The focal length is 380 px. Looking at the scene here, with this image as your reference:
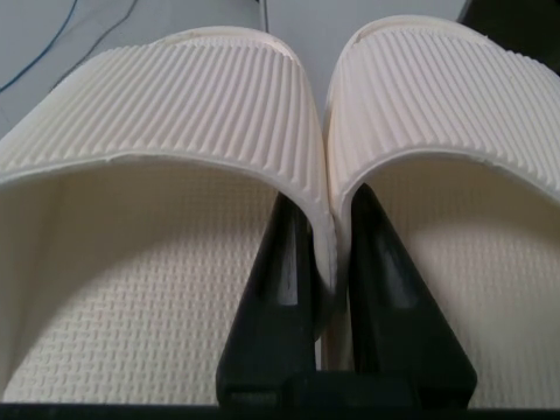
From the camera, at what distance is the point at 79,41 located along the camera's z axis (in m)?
1.073

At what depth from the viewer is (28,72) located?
1070mm

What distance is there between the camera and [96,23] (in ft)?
3.558

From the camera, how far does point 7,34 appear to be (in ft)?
3.699
